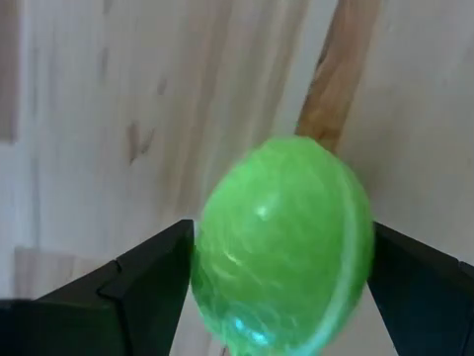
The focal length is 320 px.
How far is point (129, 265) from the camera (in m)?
0.071
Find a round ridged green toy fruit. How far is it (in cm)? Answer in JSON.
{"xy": [281, 262], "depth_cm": 7.8}
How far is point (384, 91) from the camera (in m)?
0.104
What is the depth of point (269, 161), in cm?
8.4
